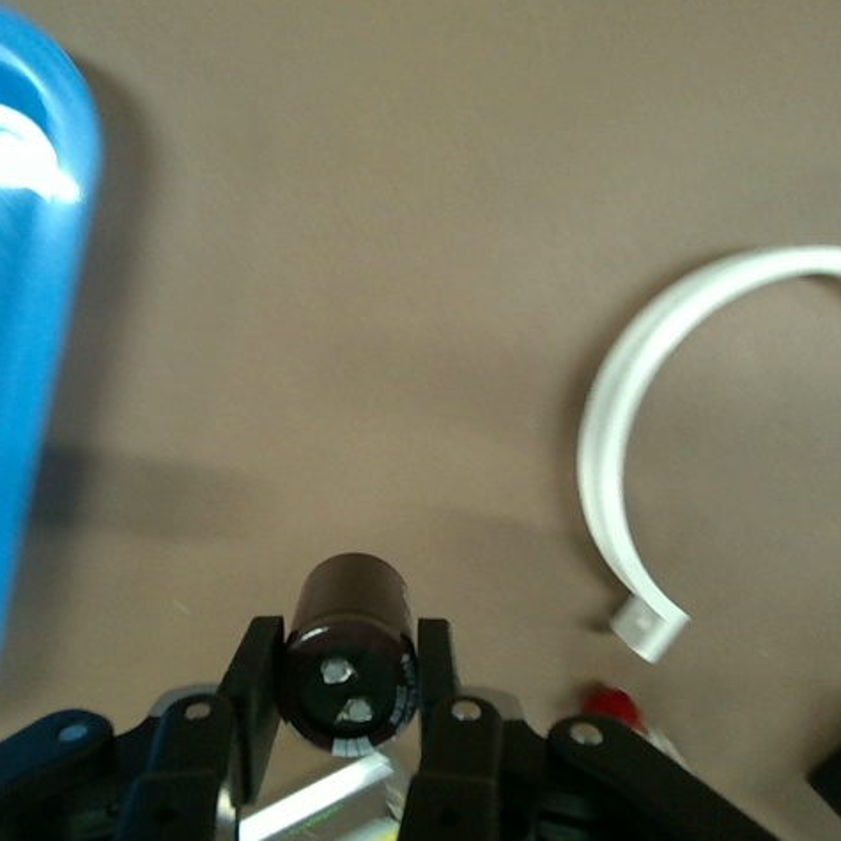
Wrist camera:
Q1. Find the true width of the capacitor @ (351, 632). Give it in centimetres. Return JSON.
A1. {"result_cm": 2.8}

Q2. Estimate the physical length of the capacitor @ (351, 632) from the picture. Give it in centimetres. Return JSON.
A2. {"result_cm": 4.7}

